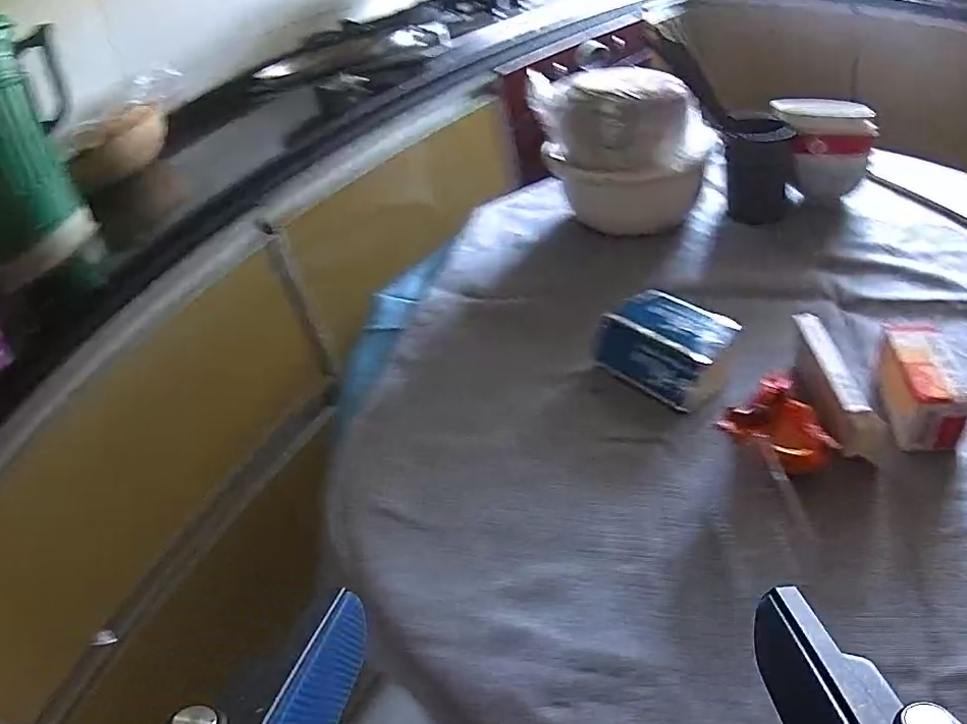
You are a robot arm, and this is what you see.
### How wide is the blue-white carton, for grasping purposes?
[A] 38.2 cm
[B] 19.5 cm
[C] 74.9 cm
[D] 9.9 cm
[D]

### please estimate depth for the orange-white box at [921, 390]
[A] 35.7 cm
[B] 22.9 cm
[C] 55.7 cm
[A]

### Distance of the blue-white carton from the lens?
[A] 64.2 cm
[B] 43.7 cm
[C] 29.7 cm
[B]

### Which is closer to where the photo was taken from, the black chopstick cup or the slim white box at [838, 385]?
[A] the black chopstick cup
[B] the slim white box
[B]

